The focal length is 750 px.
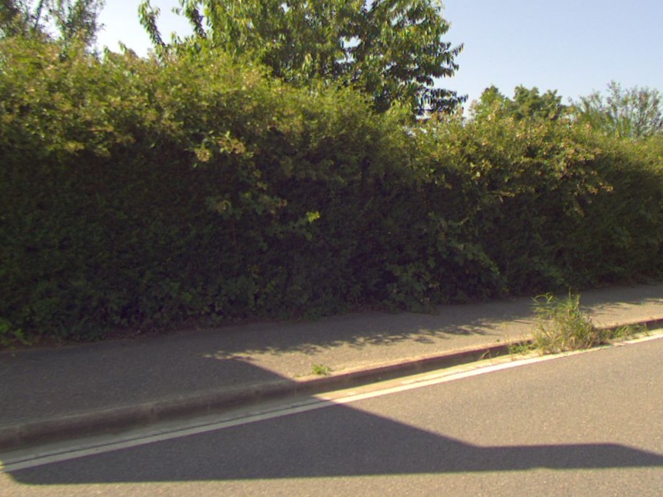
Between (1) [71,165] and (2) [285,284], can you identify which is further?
(2) [285,284]

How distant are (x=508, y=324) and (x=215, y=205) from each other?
410 centimetres

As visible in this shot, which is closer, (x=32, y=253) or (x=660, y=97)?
(x=32, y=253)

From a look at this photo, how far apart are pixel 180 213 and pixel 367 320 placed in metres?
2.74

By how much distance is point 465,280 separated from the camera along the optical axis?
12117mm

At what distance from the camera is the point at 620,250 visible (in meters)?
15.3

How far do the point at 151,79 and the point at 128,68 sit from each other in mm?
487

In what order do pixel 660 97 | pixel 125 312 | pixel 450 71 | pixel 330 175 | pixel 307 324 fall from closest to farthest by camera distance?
pixel 125 312
pixel 307 324
pixel 330 175
pixel 450 71
pixel 660 97

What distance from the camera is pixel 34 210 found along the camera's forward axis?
7770 millimetres

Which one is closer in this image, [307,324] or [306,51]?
[307,324]

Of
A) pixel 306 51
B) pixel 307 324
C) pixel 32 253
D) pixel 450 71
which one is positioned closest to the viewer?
pixel 32 253

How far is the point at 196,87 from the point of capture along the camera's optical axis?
9026 millimetres

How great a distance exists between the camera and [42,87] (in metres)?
7.92

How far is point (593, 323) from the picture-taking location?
9417 millimetres

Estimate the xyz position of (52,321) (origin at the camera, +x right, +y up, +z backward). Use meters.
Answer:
(-2.92, -0.74, -7.89)

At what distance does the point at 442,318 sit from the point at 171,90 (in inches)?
177

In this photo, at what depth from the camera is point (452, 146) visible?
11.5 m

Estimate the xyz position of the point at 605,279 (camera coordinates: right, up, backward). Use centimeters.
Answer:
(538, -57, -1504)

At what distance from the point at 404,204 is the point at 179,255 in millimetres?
3787

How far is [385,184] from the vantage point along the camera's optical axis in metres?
11.1

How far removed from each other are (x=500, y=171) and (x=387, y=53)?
3644 millimetres

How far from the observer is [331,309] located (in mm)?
10035

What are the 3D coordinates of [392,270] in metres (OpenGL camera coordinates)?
(0.89, -0.30, -11.15)
